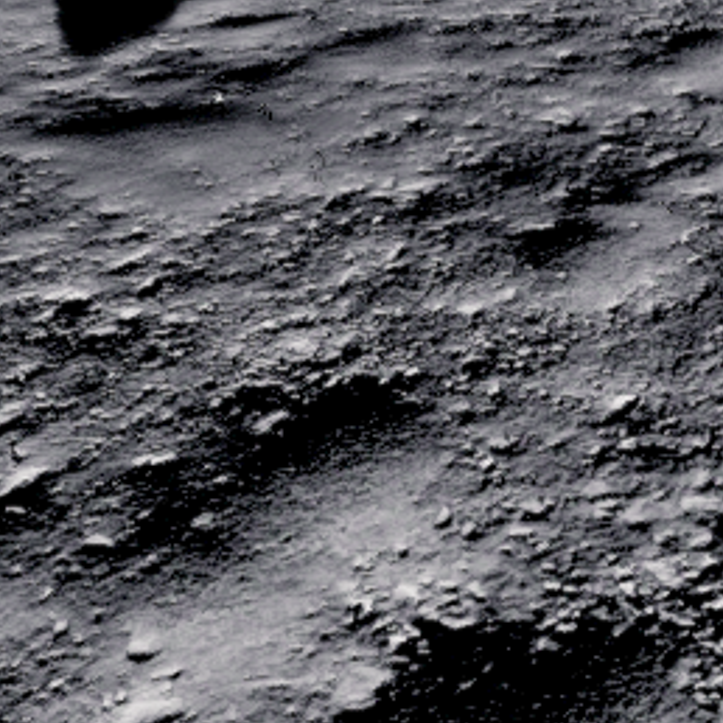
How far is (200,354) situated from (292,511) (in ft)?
2.91

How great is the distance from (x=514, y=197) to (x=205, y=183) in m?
1.52

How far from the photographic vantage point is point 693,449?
2.48 meters

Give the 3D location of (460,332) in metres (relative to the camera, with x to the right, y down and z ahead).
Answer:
(0.36, -0.11, 3.10)

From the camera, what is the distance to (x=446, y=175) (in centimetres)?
417

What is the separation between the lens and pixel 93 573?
246 cm

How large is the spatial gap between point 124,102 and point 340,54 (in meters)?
1.40

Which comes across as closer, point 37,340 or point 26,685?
point 26,685

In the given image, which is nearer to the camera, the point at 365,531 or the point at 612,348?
the point at 365,531

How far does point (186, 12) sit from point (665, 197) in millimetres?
4708

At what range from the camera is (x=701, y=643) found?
1.99 metres

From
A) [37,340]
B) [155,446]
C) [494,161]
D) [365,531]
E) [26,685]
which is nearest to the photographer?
[26,685]

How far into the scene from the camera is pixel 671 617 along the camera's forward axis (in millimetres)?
2059

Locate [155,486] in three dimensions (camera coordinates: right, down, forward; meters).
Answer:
(-0.56, 0.34, 2.69)

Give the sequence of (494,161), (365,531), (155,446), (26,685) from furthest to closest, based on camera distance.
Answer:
(494,161)
(155,446)
(365,531)
(26,685)

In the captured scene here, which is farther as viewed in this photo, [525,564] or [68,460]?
[68,460]

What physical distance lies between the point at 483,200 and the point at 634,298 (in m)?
1.03

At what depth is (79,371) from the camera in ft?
10.6

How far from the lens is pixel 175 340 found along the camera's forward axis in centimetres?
330

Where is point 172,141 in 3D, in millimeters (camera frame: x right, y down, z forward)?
(-990, -1205, 4884)

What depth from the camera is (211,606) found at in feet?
7.57

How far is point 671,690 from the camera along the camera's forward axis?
1.92 m

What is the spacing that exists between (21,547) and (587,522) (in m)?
1.49
